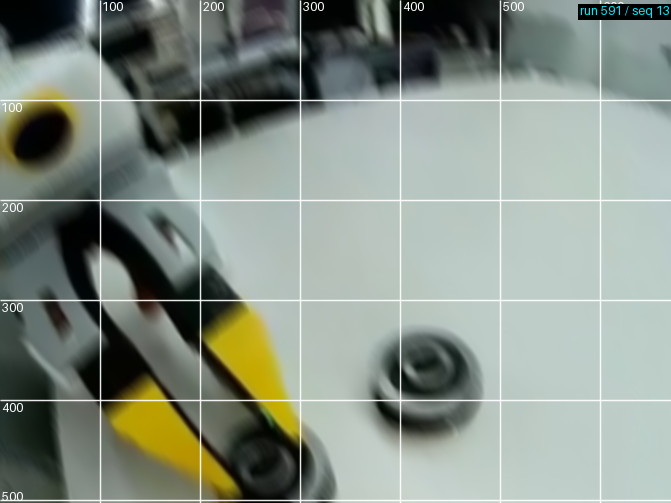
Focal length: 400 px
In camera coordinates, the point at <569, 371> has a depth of 15 centimeters.
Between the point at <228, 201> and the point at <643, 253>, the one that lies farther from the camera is the point at <228, 201>.
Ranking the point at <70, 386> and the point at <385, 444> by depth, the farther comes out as the point at <70, 386>.
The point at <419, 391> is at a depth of 14 centimeters.
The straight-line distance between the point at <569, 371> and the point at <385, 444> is 9 centimeters.
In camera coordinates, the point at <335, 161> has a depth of 40 centimeters.
